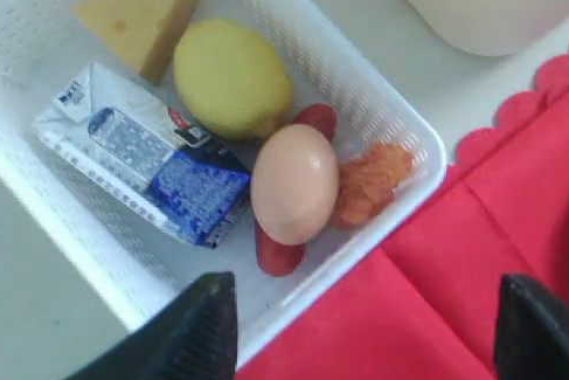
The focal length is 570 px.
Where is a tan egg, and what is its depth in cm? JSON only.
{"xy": [296, 170], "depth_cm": 26.1}
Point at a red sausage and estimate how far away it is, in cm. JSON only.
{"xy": [278, 260], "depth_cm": 29.3}
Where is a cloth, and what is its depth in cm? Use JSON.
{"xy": [380, 379], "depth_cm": 30.8}
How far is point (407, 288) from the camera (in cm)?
31.5
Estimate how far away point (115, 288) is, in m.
0.234
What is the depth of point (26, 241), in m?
0.313
